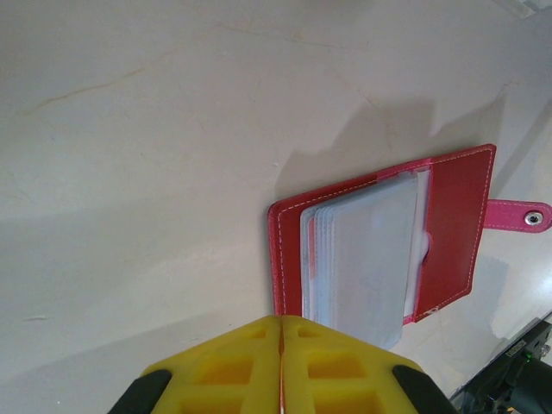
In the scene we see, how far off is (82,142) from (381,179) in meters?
0.118

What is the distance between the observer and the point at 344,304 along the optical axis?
0.150 meters

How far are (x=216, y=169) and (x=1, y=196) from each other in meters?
0.056

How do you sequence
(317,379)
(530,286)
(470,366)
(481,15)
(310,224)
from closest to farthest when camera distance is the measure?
(317,379) → (310,224) → (481,15) → (470,366) → (530,286)

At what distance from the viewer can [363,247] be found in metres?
0.145

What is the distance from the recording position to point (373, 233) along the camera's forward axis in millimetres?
145

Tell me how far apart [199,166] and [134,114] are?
2.4cm

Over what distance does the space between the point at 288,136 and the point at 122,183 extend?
58 millimetres

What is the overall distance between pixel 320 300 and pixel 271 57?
0.095 m

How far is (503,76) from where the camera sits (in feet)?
0.650

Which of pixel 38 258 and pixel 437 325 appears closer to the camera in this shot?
pixel 38 258

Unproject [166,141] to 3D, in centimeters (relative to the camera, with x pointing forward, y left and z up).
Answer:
(9.8, 3.2, 1.9)

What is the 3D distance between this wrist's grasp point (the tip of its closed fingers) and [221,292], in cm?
3.8

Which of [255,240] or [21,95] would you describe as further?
[255,240]

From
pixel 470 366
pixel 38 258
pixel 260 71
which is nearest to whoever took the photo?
pixel 38 258

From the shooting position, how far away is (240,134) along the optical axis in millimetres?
111

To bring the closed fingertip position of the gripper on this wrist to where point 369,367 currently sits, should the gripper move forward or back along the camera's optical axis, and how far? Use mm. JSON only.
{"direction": "back", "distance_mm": 29}

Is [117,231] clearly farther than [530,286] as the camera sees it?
No

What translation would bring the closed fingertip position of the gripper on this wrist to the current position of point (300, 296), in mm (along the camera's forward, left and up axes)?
(45, -8, -2)

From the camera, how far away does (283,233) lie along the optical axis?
0.125 metres

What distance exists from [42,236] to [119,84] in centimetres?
4.4

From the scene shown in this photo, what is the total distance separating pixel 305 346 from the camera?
7.2 cm

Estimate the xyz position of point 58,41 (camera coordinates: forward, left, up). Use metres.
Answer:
(0.077, 0.050, 0.038)

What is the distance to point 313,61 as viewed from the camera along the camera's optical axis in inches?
4.70

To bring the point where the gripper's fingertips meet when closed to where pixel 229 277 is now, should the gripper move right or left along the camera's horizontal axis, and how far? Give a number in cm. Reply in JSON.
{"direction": "left", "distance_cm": 1.9}

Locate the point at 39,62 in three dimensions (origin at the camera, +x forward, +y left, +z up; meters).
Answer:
(0.077, 0.054, 0.033)

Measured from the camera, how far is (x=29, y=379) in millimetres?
95
